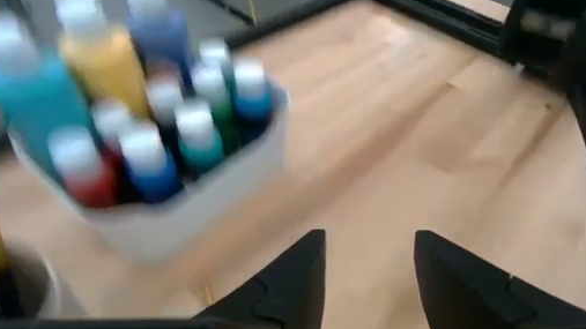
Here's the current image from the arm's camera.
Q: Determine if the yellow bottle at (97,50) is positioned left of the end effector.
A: Yep.
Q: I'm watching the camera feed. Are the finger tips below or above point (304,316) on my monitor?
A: Above.
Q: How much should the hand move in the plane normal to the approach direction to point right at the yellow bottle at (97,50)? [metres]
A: Left: 0.185 m, up: 0.056 m.
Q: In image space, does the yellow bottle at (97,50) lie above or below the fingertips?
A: Above.
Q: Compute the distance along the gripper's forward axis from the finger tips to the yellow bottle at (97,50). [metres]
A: 0.188 m.
